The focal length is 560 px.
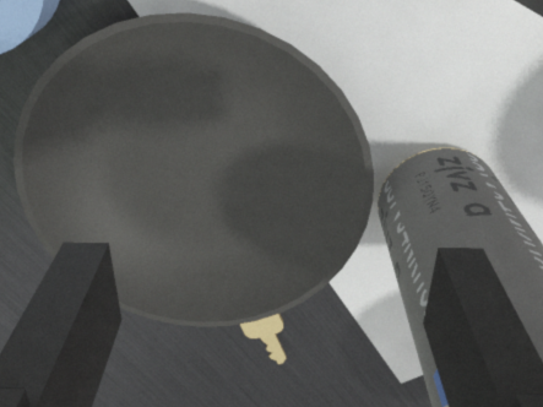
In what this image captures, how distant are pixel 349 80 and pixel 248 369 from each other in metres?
0.173

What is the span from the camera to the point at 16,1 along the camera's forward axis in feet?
0.636

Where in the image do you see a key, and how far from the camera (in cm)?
(267, 335), 29.5 cm

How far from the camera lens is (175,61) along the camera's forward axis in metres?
0.214

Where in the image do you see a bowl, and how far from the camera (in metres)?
(196, 167), 0.243 metres

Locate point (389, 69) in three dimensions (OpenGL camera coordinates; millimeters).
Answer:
(47, 54, -223)

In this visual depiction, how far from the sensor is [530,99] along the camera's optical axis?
0.229 metres

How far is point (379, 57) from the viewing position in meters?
0.221

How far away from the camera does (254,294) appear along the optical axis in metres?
0.261

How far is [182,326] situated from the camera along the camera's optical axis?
29.7 centimetres

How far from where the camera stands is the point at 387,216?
0.229 m

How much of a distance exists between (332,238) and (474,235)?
2.91 inches

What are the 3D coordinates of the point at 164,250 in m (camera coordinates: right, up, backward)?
(-0.050, -0.022, -0.263)

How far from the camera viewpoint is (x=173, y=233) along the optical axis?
0.856 ft
